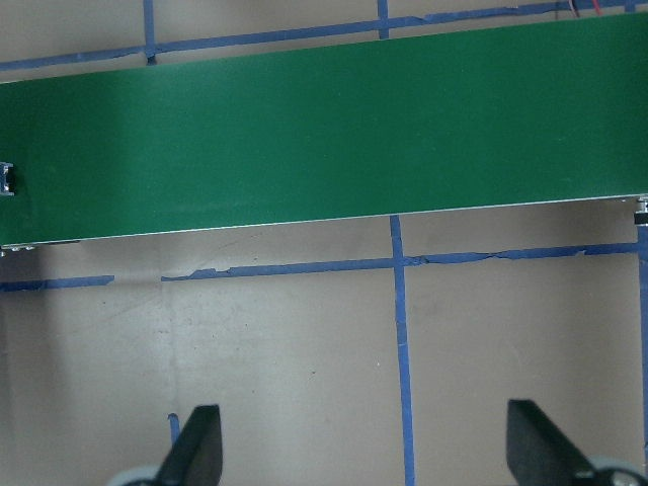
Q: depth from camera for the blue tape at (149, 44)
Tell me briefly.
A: Maybe 48.9 centimeters.
